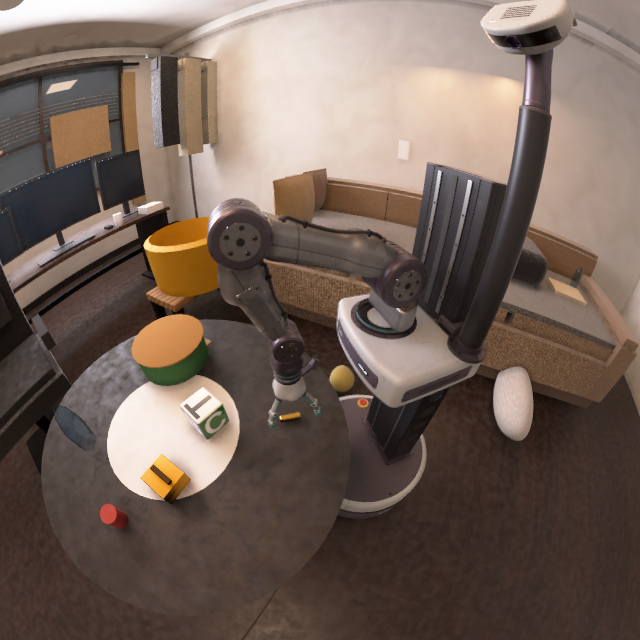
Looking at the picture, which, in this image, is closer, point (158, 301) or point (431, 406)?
point (431, 406)

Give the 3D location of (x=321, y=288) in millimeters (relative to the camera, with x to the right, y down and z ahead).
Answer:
(9, -194, 1678)

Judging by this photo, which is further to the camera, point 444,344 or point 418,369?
point 444,344

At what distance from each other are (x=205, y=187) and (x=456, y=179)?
3676mm

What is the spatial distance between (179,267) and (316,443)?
1278mm

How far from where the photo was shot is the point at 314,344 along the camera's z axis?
1.785 m

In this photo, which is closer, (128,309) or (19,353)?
(19,353)

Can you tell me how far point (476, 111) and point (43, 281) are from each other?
4.848 metres

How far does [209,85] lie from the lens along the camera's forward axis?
2177mm

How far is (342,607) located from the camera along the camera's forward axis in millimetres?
611

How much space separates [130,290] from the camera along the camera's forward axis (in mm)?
2289

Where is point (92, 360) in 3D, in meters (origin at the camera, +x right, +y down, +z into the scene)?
(-1.690, 0.301, 1.525)

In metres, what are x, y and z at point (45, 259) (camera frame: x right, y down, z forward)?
(-1.936, -0.427, 1.199)

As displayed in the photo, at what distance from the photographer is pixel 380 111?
75.17 inches

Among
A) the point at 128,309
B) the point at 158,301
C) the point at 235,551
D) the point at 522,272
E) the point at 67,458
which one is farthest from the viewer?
the point at 128,309

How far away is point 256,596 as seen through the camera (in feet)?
1.140

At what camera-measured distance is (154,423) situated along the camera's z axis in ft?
2.205

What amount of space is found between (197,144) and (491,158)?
3.034m

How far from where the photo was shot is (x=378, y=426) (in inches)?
37.47

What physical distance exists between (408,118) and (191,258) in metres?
2.105

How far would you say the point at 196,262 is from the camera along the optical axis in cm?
145.6

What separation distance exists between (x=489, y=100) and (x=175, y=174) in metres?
4.036

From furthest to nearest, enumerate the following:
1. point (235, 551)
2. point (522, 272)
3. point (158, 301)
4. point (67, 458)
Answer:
point (158, 301), point (522, 272), point (67, 458), point (235, 551)
